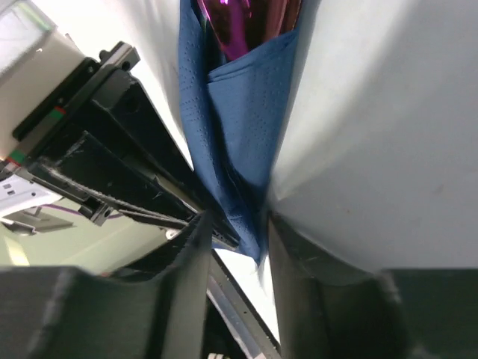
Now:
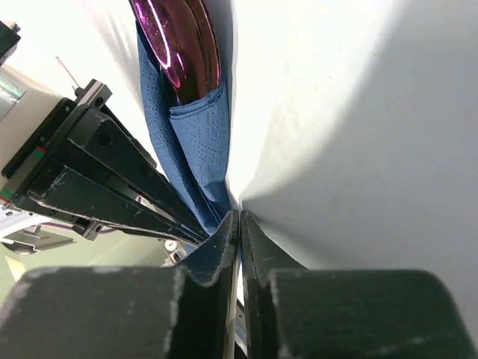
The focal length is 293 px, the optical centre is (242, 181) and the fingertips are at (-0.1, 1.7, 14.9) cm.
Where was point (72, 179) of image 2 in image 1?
[91, 147]
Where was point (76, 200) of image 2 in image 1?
[93, 173]
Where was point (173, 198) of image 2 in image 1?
[195, 182]
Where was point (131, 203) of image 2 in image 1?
[151, 183]
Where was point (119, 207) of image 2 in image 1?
[137, 187]
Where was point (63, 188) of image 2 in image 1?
[81, 158]
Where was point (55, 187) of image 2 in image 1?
[72, 154]
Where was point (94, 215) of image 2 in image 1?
[110, 194]
